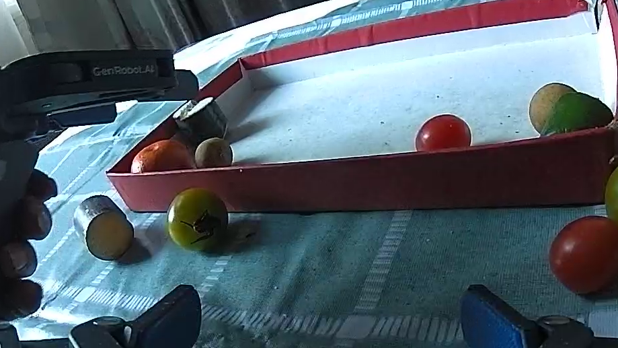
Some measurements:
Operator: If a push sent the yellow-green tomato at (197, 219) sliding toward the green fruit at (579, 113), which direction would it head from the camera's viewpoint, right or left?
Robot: Right.
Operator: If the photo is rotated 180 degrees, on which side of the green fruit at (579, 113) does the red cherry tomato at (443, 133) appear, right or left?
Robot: Right.
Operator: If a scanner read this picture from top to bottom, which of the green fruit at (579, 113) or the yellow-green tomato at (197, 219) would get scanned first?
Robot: The green fruit.
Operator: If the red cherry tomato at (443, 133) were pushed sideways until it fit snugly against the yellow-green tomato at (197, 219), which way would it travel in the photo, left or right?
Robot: Left.
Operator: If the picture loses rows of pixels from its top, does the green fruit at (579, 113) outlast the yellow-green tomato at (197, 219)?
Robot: No.
